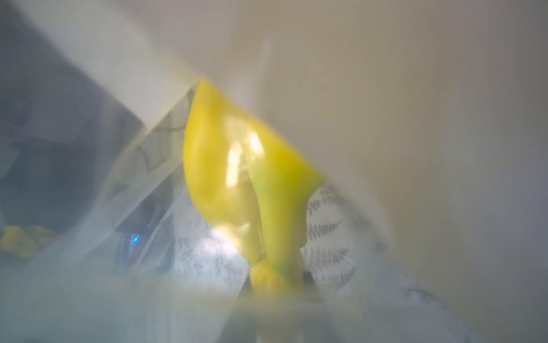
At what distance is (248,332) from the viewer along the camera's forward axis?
0.073m

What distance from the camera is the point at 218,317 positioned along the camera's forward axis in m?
0.159

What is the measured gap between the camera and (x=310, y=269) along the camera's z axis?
0.143 m

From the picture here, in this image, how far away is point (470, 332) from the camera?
0.092 m
